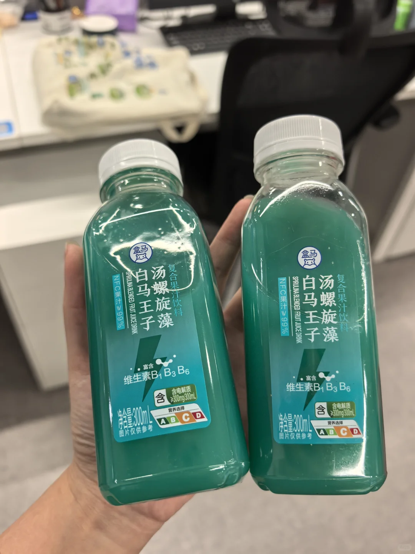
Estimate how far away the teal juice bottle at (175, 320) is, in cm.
19.4
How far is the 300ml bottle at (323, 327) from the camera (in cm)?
19.6
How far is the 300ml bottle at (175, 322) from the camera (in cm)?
19.4
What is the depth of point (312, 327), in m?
0.169
